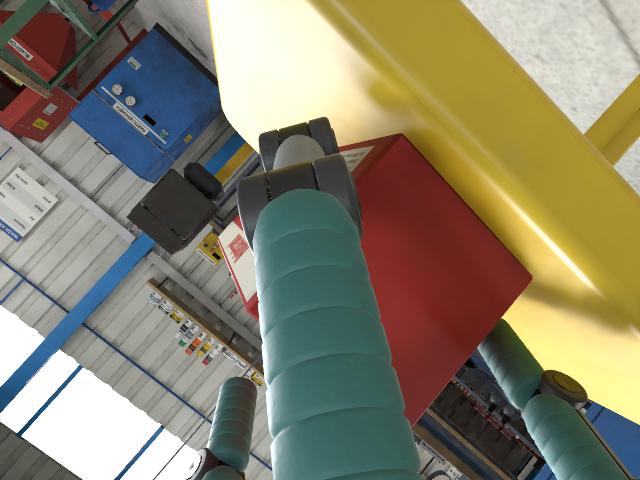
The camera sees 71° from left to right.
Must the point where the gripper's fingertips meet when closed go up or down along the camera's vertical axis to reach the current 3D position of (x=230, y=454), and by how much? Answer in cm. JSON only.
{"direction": "down", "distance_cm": 5.0}

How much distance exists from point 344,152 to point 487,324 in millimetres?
80

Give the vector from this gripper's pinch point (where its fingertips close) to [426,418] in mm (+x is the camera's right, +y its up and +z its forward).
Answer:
(462, -767, 1835)

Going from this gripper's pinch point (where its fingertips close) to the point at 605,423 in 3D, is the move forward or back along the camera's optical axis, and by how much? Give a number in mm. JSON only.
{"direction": "forward", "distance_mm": 422}

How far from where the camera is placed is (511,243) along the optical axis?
0.145 m

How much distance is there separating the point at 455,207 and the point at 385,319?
0.041 m

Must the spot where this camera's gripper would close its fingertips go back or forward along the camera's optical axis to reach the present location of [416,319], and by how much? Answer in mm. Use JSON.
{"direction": "back", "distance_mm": 30}

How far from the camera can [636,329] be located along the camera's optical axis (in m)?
0.133

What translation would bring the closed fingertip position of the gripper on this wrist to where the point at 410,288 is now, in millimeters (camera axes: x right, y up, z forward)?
(18, 10, -32)

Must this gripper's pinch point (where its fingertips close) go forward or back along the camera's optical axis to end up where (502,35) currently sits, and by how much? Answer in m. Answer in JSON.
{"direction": "forward", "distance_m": 0.845}

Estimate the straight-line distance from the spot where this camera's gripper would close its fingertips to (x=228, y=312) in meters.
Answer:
4.234

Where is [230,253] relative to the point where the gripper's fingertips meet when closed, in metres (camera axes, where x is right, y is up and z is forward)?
(-0.051, 0.019, 0.032)

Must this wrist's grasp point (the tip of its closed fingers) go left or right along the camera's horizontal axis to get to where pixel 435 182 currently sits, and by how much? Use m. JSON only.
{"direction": "right", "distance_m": 0.025}

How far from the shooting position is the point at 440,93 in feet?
0.377

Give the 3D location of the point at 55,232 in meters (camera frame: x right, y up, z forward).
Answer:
(-2.316, 0.066, 3.960)

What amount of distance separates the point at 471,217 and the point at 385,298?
38 millimetres

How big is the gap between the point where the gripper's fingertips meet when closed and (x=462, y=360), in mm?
46

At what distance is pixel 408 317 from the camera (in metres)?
0.143

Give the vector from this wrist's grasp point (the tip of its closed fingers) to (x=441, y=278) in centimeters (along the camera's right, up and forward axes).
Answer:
(2.8, 1.3, -3.0)

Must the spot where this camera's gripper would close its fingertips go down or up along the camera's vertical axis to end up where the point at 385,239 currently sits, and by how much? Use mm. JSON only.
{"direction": "up", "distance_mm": 26}
